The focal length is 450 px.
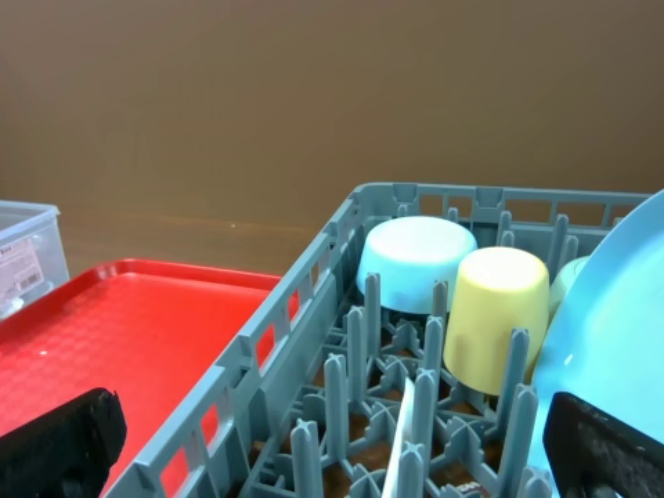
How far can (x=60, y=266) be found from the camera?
525 millimetres

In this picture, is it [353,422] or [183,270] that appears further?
[183,270]

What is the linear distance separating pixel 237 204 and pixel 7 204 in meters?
0.300

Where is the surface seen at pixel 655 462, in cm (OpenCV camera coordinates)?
(4.7, 3.1, 6.4)

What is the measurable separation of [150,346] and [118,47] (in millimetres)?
485

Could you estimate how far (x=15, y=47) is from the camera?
72.7 centimetres

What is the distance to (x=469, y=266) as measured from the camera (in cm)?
30.5

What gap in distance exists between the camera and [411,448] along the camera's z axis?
0.645 feet

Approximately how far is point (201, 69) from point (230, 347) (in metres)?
0.510

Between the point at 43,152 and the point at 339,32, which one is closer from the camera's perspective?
the point at 339,32

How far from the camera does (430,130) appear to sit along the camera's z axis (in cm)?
57.6

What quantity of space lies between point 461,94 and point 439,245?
0.251 m

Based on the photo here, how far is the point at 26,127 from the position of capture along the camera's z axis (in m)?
0.788

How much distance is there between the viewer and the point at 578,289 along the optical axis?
10.78 inches

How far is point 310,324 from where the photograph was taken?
1.188 ft

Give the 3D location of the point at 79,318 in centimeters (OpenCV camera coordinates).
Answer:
(-27.0, 7.5, 47.8)

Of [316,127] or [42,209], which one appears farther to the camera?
[316,127]

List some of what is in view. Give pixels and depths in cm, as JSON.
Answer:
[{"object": "rack wall", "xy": [295, 318], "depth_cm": 34.3}]
